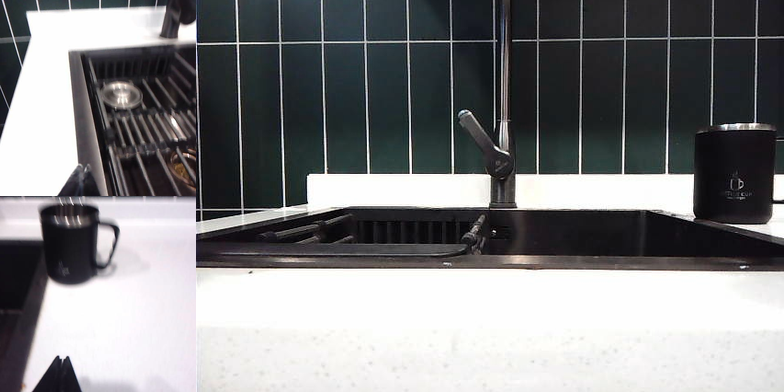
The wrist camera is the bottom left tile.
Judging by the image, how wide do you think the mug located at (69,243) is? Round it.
The mug located at (69,243) has a width of 11cm.
